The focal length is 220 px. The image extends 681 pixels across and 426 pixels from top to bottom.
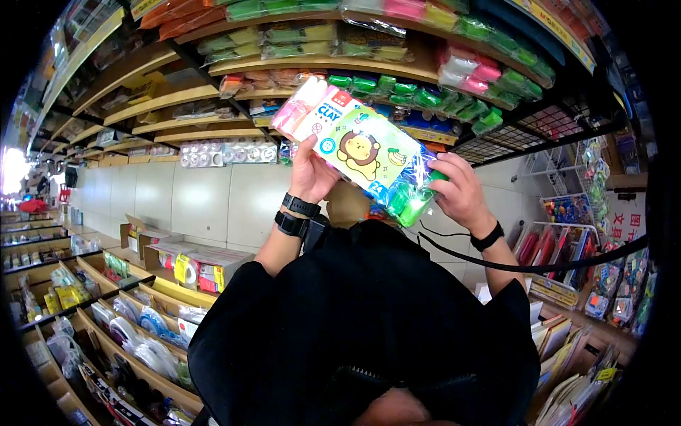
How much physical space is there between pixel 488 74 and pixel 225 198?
168.6cm

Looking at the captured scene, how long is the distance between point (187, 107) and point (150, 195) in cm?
132.5

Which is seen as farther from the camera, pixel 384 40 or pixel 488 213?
pixel 384 40

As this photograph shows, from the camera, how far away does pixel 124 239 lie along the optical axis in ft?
4.65

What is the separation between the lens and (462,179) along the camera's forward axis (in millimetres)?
282

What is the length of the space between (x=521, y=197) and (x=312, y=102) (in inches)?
95.07

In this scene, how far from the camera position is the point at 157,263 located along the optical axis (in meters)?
1.15

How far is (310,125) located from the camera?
0.36 metres

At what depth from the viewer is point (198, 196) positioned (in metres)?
1.54

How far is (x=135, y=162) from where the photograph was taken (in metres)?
1.49

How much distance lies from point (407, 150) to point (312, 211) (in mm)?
195

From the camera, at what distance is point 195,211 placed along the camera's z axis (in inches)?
60.33

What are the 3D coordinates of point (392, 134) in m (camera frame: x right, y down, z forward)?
(0.100, -0.123, 0.328)

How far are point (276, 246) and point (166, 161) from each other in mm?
1795

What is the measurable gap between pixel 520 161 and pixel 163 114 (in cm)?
289.4

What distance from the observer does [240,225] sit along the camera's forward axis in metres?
1.51

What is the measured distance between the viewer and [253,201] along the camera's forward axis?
150.2 cm

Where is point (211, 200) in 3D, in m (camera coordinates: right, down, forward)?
(-0.925, -0.079, 1.527)

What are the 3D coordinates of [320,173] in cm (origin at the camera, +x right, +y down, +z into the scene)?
(-1.9, -6.8, 40.0)
